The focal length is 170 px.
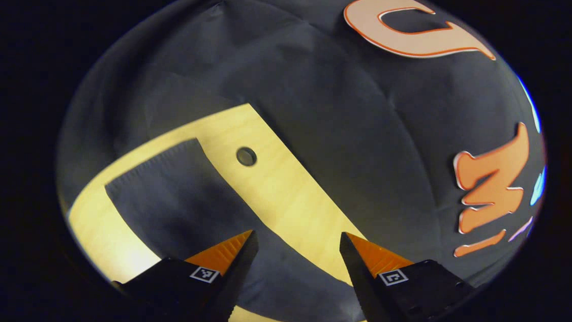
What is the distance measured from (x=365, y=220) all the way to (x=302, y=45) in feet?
2.169

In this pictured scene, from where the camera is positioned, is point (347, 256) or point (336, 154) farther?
point (336, 154)

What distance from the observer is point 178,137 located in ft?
0.930

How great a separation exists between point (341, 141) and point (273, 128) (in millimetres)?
216

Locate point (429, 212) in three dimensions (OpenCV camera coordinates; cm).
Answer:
(45.5, 18.1, 34.1)

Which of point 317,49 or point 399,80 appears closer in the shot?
point 399,80

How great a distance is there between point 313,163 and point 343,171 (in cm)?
9.9

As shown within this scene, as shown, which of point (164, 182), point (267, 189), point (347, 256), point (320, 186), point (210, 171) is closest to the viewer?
point (347, 256)

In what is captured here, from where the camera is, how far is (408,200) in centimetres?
36.9

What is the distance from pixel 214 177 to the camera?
0.295 metres

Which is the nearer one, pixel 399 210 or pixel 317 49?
pixel 317 49

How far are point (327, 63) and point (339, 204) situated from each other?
498mm

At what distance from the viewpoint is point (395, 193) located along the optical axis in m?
0.379

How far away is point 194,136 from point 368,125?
391 mm

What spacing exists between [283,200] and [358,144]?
0.249 meters

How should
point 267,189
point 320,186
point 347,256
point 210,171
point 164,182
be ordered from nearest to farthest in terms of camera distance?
point 347,256 < point 164,182 < point 210,171 < point 267,189 < point 320,186

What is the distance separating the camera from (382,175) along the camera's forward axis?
377mm

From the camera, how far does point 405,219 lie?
41.4 cm

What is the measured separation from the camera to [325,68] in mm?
320

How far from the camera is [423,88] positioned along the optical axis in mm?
199

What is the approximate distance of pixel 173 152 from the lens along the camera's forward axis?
0.811 feet

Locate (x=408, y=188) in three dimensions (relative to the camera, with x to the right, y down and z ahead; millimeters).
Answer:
(331, 81, 344)

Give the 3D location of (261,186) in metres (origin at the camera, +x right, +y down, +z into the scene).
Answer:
(-0.059, 0.067, 0.375)
